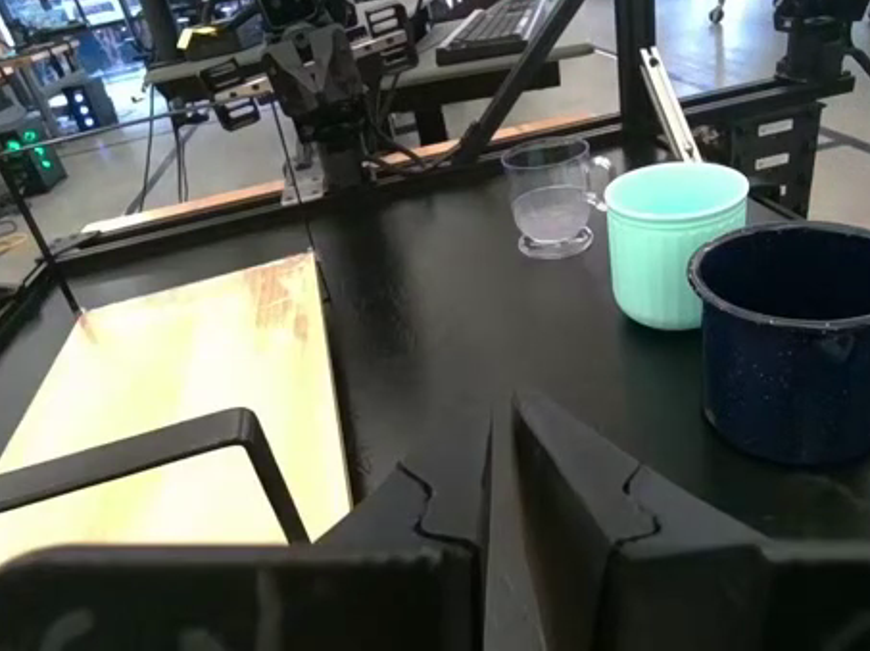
Q: Would the gripper have to move left or right to meet the navy mug located at (811, 287)? Reply in plain English.
A: From what I can see, right.
Q: How far would the fingers have to move in a straight line to touch the turquoise mug located at (671, 191), in meters? Reply in plain English.
A: I estimate 0.362 meters.
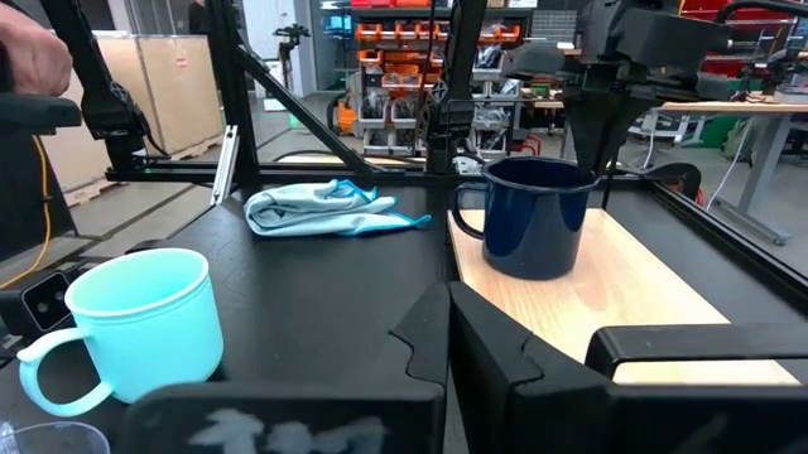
Q: Would the gripper have to move left or right to meet the navy mug? Reply in plain English.
A: From what I can see, right.
